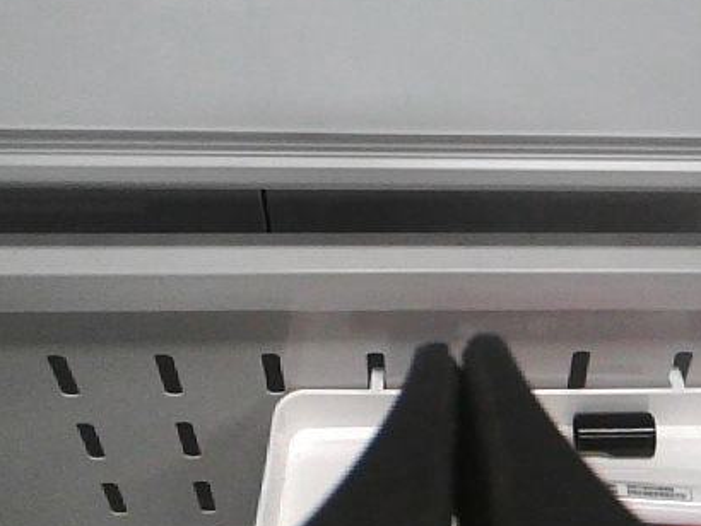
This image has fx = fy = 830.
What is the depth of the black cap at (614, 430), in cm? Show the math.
True size ≈ 1.8 cm
Opposite edges: (614, 412), (614, 456)
Apparent size = 456 − 412 = 44 px
Distance = focal length × true size / apparent size = 830 × 1.8 / 44 = 34.0 cm
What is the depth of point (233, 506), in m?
0.402
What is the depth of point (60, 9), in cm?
23.8
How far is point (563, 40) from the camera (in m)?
0.252
